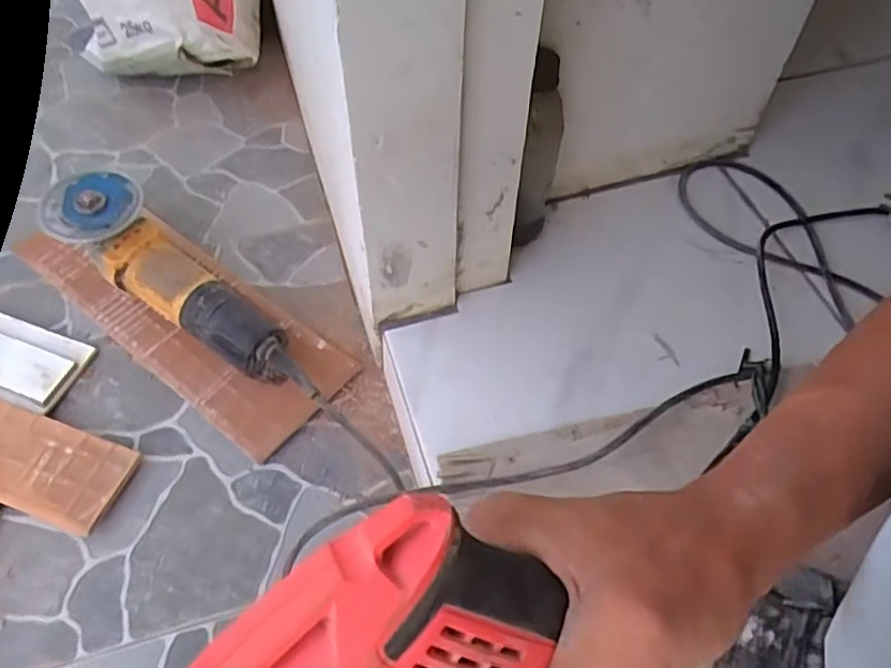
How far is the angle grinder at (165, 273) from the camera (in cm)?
68.6
